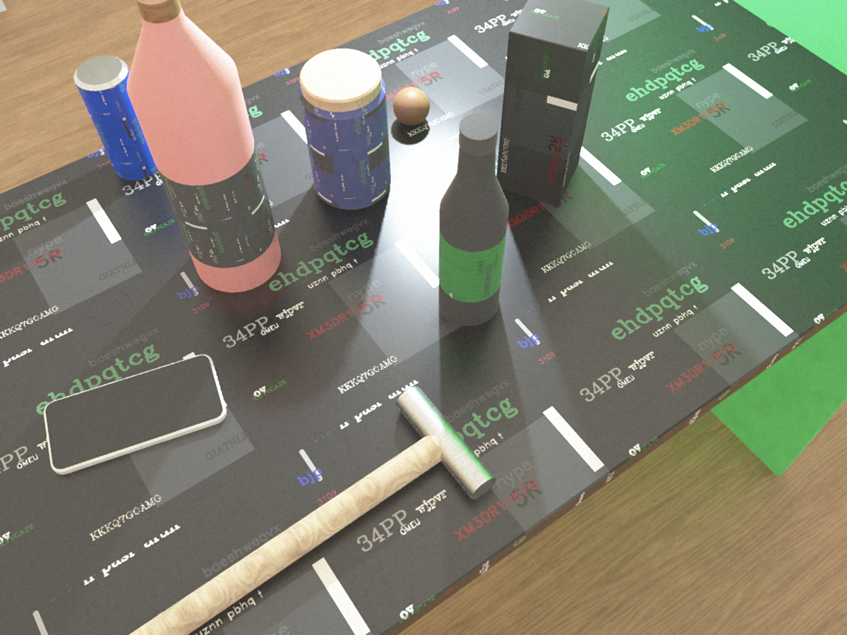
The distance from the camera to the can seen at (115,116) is 84.1 cm.
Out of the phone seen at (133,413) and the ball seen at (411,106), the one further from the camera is the ball.
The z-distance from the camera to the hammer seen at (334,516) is 67.3 cm.
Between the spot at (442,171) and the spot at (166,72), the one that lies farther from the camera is the spot at (442,171).
